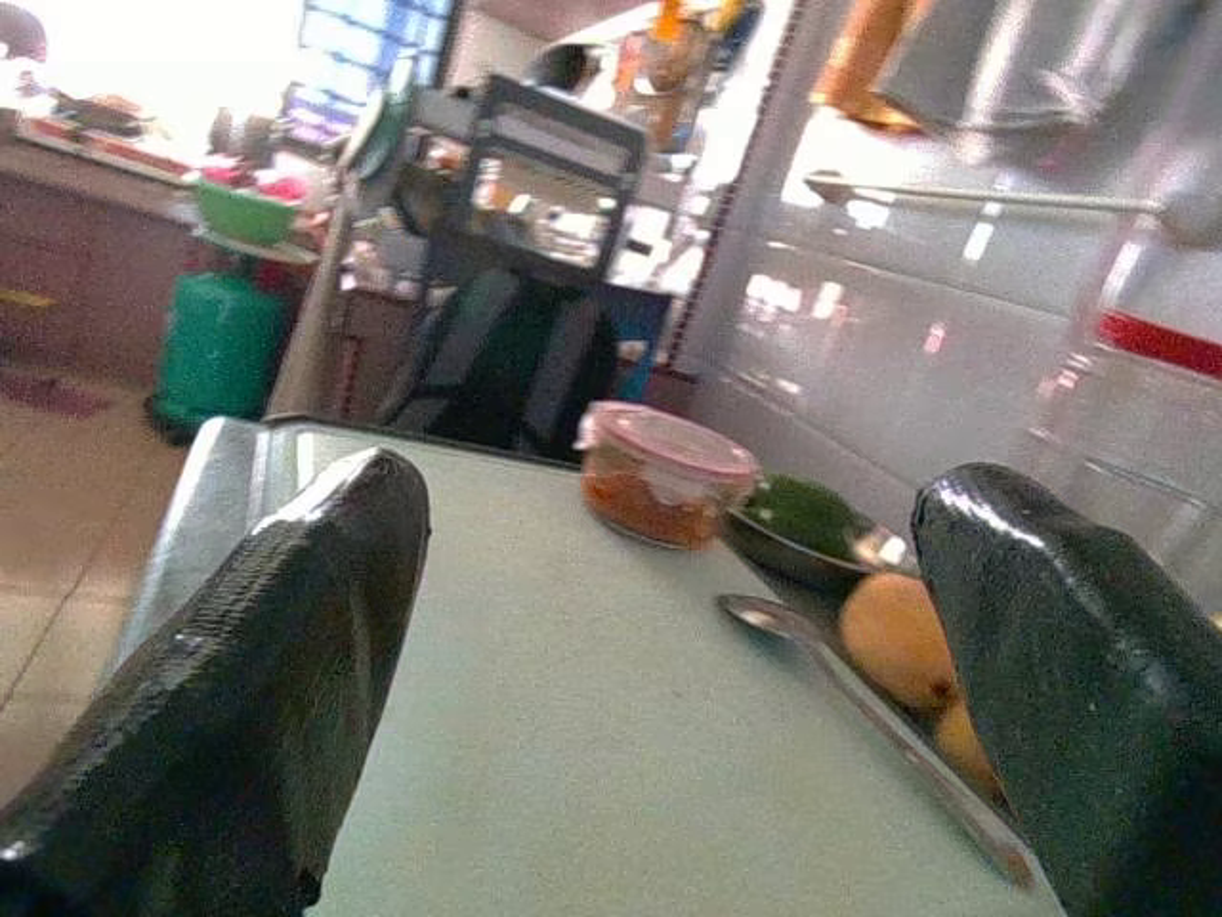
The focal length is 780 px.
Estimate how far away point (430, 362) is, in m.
1.003
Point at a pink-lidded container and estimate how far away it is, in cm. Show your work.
Position in the image: (657, 470)
Edge pixels: (585, 453), (736, 503)
Apparent size = √((736 - 585)² + (503 - 453)²) = 159 px
Physical size ≈ 9.7 cm
Depth = focal length · physical size / apparent size = 780 · 9.7 / 159 = 47.6 cm
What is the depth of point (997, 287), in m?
0.853
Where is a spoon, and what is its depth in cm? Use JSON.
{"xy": [858, 686], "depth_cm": 34.0}
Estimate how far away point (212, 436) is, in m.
0.429
